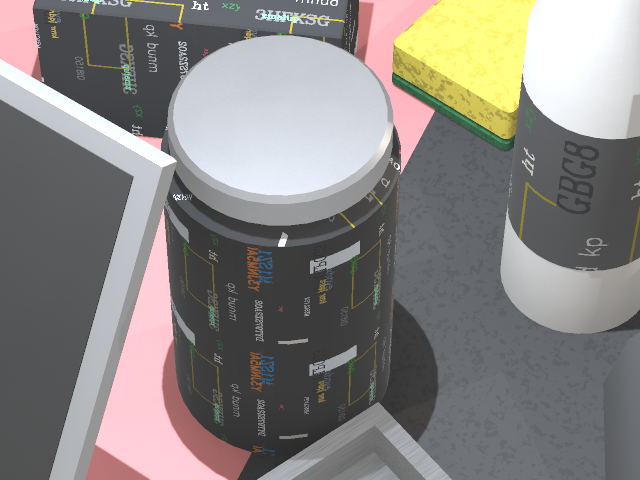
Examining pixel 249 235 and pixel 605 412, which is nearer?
pixel 605 412

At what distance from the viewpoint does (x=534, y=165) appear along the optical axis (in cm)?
81.5

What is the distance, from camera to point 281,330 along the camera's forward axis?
2.528ft

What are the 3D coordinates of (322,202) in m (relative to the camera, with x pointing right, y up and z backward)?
(0.001, 0.012, -0.726)

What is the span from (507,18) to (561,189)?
152mm

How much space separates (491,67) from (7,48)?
210 millimetres

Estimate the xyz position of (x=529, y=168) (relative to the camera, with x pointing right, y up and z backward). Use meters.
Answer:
(0.077, 0.026, -0.820)

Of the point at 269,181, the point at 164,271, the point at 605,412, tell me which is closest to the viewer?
the point at 605,412

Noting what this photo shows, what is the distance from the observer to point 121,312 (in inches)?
28.48

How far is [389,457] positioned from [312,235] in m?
0.126

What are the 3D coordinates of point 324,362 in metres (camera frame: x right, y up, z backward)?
(0.002, -0.043, -0.790)

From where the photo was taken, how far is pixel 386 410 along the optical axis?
0.852 metres

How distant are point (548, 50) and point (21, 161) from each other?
7.31 inches

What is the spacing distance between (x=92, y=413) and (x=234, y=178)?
0.302 feet

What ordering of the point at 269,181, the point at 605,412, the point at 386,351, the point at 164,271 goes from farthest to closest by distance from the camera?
the point at 164,271
the point at 386,351
the point at 269,181
the point at 605,412

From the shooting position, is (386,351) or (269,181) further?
(386,351)

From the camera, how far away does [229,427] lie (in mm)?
825

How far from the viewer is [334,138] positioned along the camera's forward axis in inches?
29.03

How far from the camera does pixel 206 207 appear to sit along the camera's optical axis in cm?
73.9

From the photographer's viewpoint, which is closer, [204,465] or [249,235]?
[249,235]

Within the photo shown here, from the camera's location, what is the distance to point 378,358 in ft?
2.684

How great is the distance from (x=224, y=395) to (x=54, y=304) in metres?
0.098

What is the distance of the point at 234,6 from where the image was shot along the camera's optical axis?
2.905 feet
